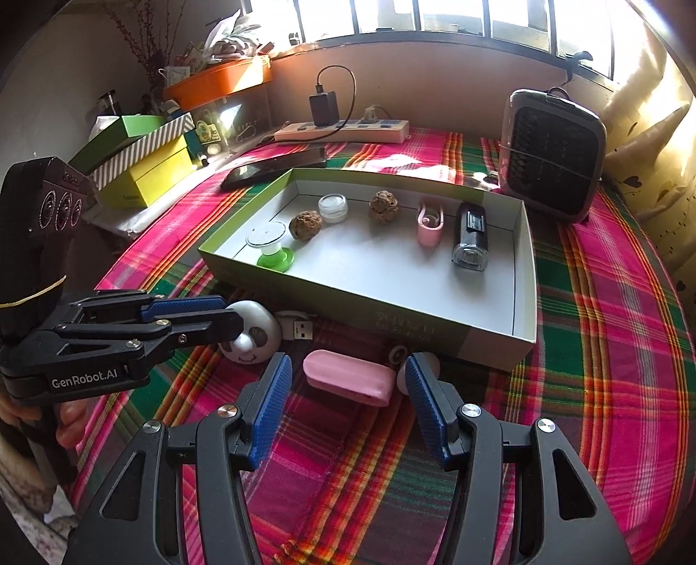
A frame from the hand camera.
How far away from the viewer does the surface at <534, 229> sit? Approximately 22 cm
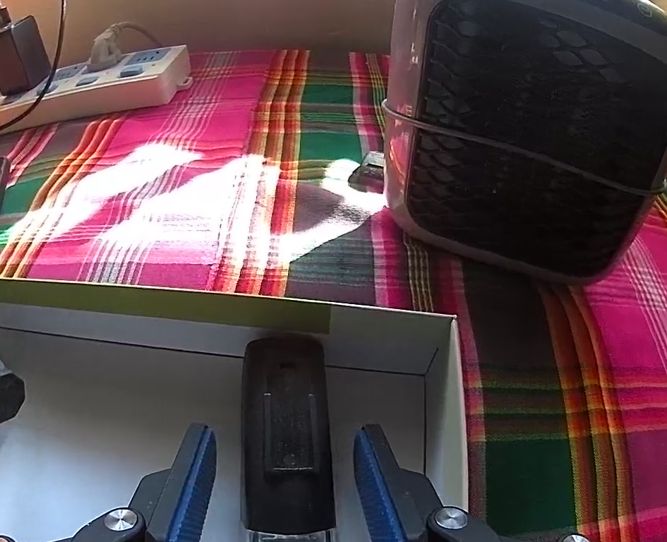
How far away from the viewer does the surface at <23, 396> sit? Approximately 12 cm
